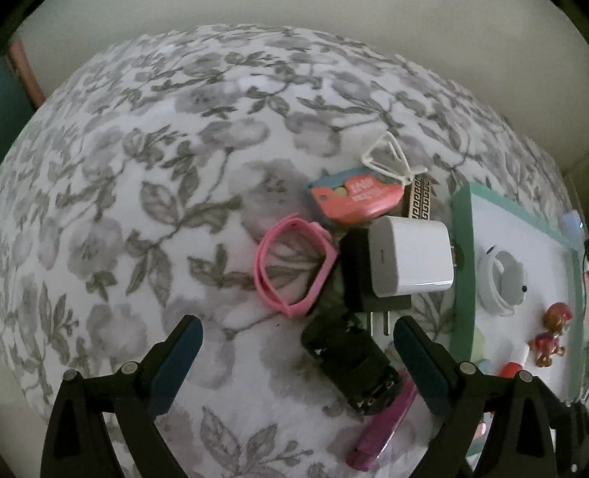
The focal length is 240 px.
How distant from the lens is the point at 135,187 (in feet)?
0.576

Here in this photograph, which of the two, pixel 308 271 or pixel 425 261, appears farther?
pixel 308 271

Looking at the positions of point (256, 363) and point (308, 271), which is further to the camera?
point (308, 271)

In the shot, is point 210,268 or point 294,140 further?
point 294,140

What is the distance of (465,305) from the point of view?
13.9cm

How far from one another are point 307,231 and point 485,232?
7.08 inches

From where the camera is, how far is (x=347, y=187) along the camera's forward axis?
0.164 m

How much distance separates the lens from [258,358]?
137 mm

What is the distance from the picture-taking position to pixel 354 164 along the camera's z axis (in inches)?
7.76

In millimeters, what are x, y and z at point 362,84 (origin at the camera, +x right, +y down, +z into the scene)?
(84, -197, 249)

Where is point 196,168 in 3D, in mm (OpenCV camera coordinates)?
(-83, -60, 185)

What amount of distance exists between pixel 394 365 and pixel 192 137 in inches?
10.03

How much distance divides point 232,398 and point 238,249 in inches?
4.01

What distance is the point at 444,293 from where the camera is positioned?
0.161m

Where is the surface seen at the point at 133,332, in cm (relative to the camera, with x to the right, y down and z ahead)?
(-11.6, 6.5, 13.3)

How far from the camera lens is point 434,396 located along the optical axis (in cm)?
6.1

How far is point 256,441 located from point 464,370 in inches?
5.28

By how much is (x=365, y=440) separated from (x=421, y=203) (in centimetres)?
18.3

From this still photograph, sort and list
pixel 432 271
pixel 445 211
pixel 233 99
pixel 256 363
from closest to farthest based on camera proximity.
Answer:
pixel 432 271 → pixel 256 363 → pixel 445 211 → pixel 233 99

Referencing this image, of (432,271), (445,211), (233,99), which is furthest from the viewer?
(233,99)

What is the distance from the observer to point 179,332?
8.5 centimetres

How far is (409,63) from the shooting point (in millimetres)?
301

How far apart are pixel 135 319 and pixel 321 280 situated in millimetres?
134
